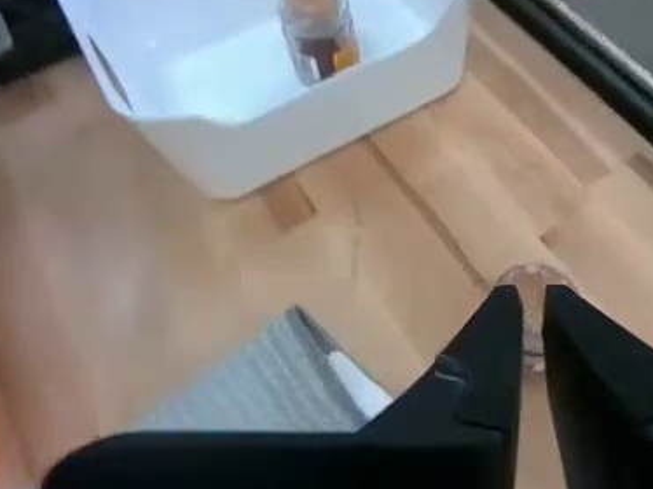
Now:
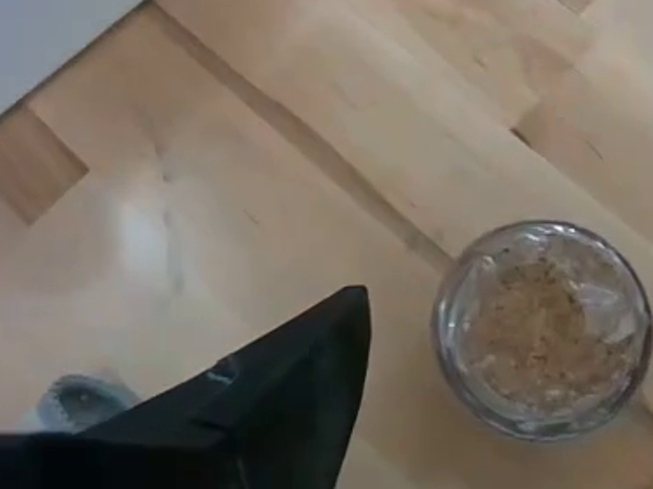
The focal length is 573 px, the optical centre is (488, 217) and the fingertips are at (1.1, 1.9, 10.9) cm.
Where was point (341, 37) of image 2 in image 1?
[460, 173]
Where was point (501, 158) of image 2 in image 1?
[531, 249]
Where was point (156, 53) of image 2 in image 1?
[364, 162]
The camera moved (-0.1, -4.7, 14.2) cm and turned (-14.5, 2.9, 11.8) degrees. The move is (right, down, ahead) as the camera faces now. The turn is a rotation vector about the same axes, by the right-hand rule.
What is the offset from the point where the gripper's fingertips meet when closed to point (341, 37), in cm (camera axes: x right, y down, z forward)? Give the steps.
Same point in image 1: (460, 173)
Lens distortion: small
With the camera's turn undone = (460, 173) rotated by (14.5, -2.9, -11.8) degrees = (404, 32)
Disparity in x = 404 - 341 = 63 px
Pixels from centre = 404 - 488 = -84 px
Depth = (focal length × move right - pixels from centre × move ahead) / disparity = (573 × (-0.1) - (-84) × 14.2) / 63 = (-57.3 - (-1192.8)) / 63 = 1135.5 / 63 = 18.0 cm
Right of the camera = (x - centre x) × depth / focal length = (341 - 488) × 18.0 / 573 = -4.6 cm
Down from the camera = (y - centre y) × depth / focal length = (37 - 217) × 18.0 / 573 = -5.7 cm
Offset = (right, down, depth) - fingertips = (-4.6, -5.7, 18.0) - (1.1, 1.9, 10.9) = (-5.7, -7.6, 7.1) cm
Between the fingers? no
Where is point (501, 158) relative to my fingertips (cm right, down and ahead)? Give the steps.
Same point in image 1: (531, 249)
Lens distortion: small
With the camera's turn undone = (531, 249) rotated by (14.5, -2.9, -11.8) degrees = (493, 97)
Disparity in y = 97 - 158 = -61 px
Pixels from centre = 97 - 217 = -120 px
Depth = (focal length × move down - pixels from centre × move ahead) / disparity = (573 × (-4.7) - (-120) × 14.2) / (-61) = (-2693.1 - (-1704)) / (-61) = -989.1 / (-61) = 16.2 cm
Right of the camera = (x - centre x) × depth / focal length = (501 - 488) × 16.2 / 573 = 0.4 cm
Down from the camera = (y - centre y) × depth / focal length = (158 - 217) × 16.2 / 573 = -1.7 cm
Offset = (right, down, depth) - fingertips = (0.4, -1.7, 16.2) - (1.1, 1.9, 10.9) = (-0.7, -3.6, 5.3) cm
Between the fingers? no
